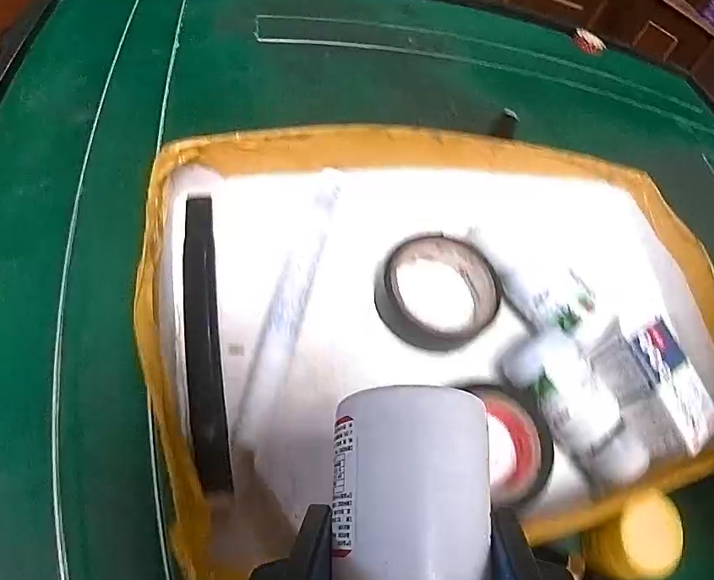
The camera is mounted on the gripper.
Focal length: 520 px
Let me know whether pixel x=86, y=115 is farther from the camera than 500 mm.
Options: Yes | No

No

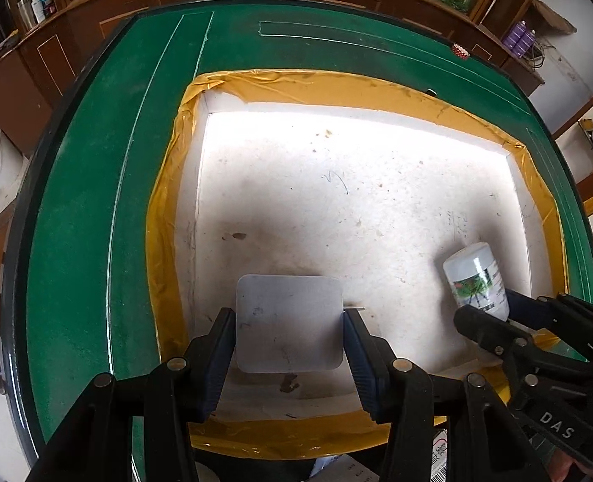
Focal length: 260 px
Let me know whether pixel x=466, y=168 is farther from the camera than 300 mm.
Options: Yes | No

No

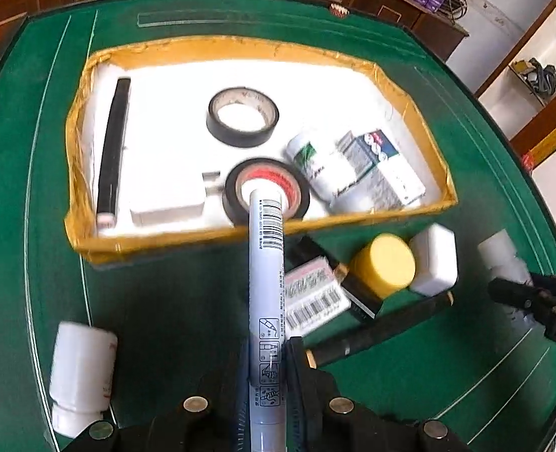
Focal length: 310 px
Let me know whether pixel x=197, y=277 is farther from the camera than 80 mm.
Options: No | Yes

Yes

